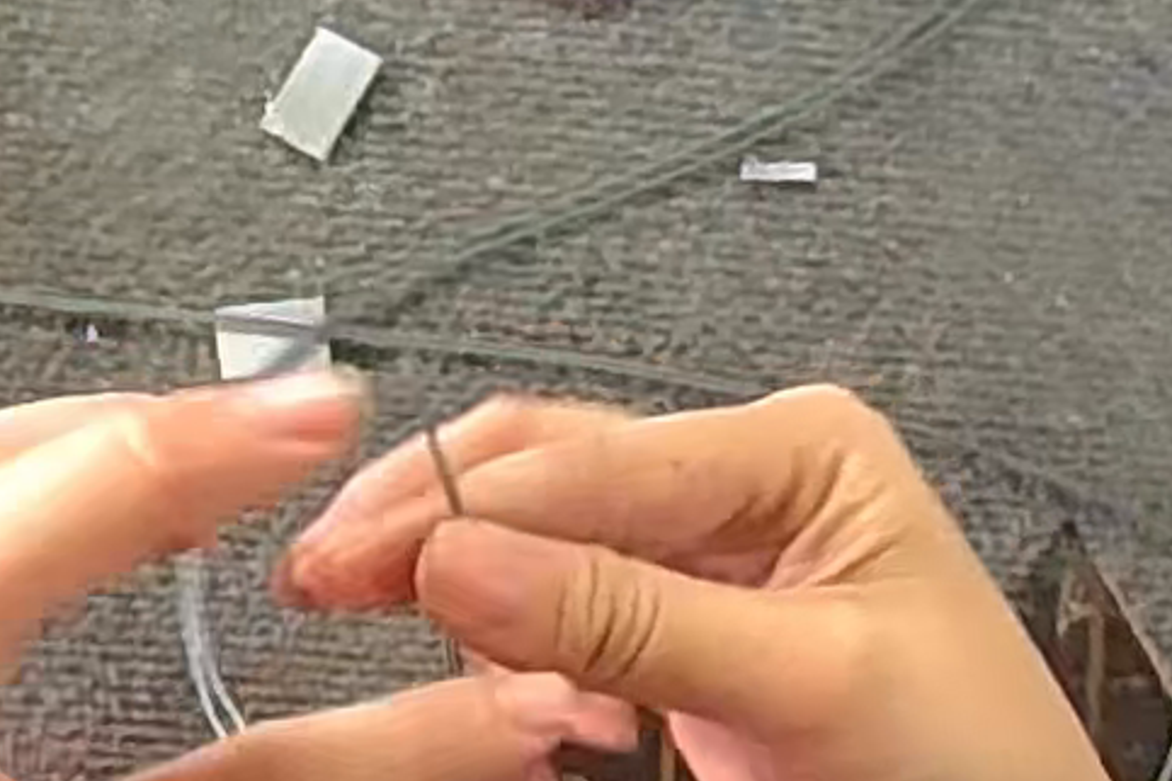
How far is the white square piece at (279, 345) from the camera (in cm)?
36.4
